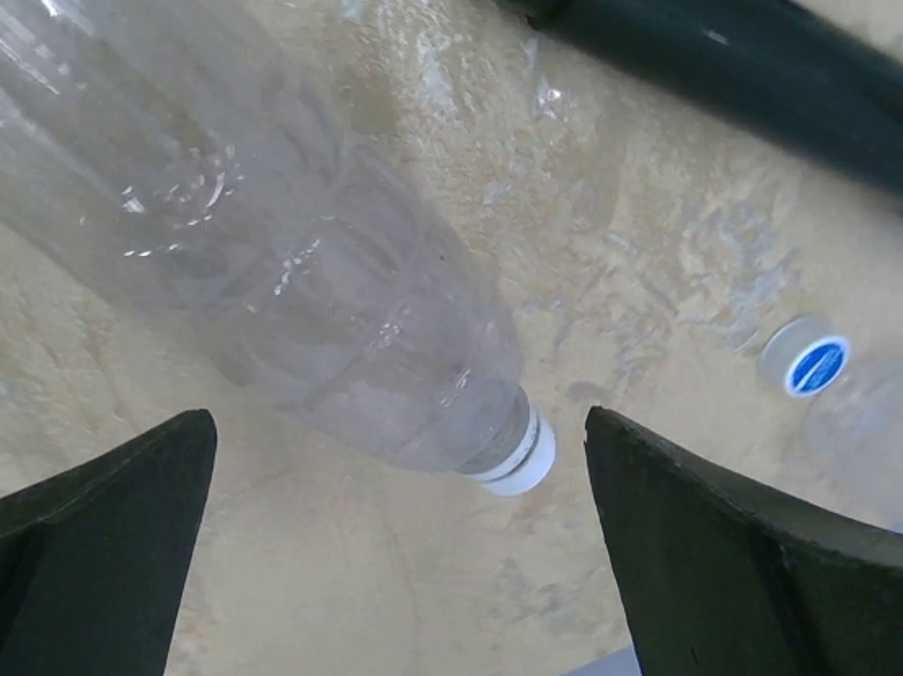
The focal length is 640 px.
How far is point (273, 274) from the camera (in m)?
0.183
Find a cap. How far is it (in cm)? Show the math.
Position in the image: (806, 355)
Edges: (781, 387), (828, 327)
Apparent size = sqrt((828 - 781)^2 + (387 - 327)^2) = 76 px
Actual size: about 3.0 cm
Depth = focal length * actual size / apparent size = 640 * 3.0 / 76 = 25.3 cm
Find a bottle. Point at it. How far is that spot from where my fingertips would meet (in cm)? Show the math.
Where the fingertips would meet: pixel (397, 422), depth: about 14.9 cm
Bottle: pixel (88, 90), depth: about 14.7 cm
Forward = object depth - fingertip depth = 14.7 - 14.9 = -0.2 cm
Right of the fingertips: about -7.2 cm
Down from the fingertips: about -7.7 cm
Total distance = sqrt(forward^2 + right^2 + down^2) = sqrt((-0.2)^2 + (-7.2)^2 + (-7.7)^2) = 10.5 cm
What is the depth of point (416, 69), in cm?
16.6
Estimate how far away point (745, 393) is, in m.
0.276
